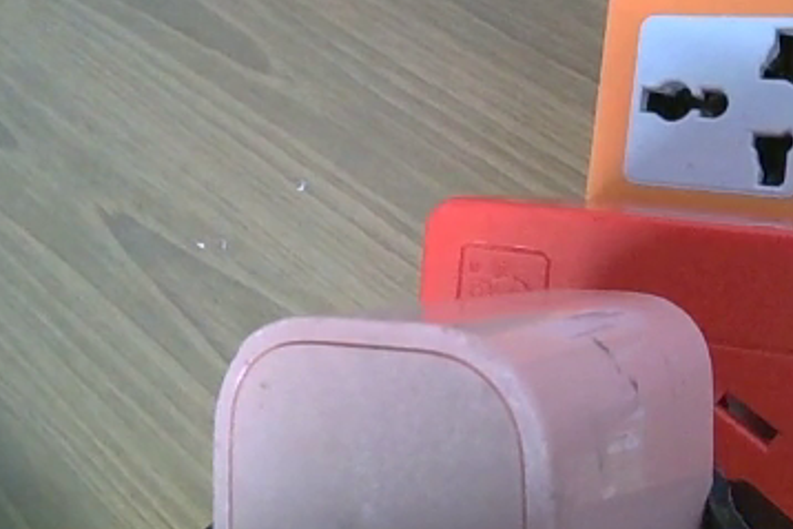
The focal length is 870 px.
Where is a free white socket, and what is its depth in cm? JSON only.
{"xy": [721, 113], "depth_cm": 16.9}
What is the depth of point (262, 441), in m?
0.071
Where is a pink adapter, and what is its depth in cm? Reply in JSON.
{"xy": [444, 479], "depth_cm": 6.5}
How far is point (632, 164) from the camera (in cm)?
17.2
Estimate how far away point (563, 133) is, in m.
0.212
